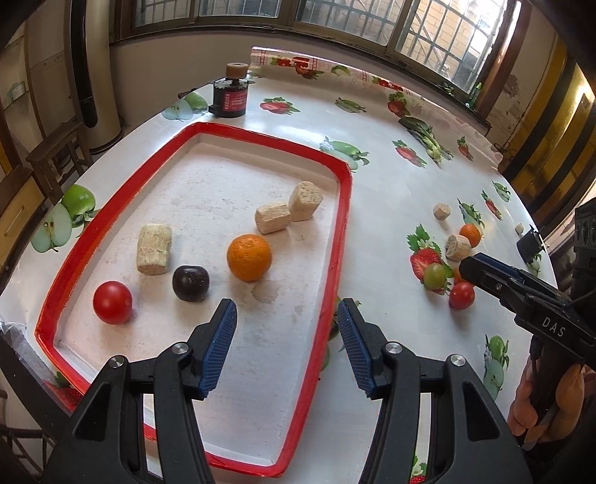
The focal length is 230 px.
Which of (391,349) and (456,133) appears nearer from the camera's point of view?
(391,349)

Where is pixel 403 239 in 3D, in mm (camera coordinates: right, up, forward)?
(136, 6, 241)

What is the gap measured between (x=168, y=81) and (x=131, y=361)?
1805 mm

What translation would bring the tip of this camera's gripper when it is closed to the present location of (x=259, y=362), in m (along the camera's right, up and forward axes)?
(-0.019, -0.048, 0.014)

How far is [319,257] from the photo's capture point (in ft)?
0.669

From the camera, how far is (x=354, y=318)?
0.321 ft

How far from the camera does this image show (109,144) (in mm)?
1319

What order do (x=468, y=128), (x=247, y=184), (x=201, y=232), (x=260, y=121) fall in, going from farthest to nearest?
1. (x=468, y=128)
2. (x=260, y=121)
3. (x=247, y=184)
4. (x=201, y=232)

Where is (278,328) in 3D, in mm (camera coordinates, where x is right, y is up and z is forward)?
(-6, -62, 161)

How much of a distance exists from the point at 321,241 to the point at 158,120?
0.288 m

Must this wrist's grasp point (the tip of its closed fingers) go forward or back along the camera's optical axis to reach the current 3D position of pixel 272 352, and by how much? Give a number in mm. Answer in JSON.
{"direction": "forward", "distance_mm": 20}

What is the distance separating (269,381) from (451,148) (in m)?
0.710

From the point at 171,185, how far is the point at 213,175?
4.7 cm

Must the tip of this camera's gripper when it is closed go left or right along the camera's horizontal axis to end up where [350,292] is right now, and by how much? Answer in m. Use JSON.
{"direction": "right", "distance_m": 0.056}

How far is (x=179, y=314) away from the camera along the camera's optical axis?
0.151m

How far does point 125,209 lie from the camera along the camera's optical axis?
18.1 cm

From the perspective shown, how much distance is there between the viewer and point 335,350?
161 millimetres

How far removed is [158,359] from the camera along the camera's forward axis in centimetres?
6.7

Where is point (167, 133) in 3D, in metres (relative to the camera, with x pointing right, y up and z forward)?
(-0.168, 0.156, 0.266)

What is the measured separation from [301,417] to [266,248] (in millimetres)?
119

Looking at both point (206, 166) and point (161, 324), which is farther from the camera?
point (206, 166)

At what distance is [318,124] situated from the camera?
359mm

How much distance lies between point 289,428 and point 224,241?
159 mm

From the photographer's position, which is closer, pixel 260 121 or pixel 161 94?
pixel 260 121

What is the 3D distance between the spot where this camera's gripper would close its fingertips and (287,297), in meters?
0.047

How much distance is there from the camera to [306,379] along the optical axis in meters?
0.129

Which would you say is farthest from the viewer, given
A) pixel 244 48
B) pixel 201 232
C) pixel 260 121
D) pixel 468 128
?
pixel 244 48
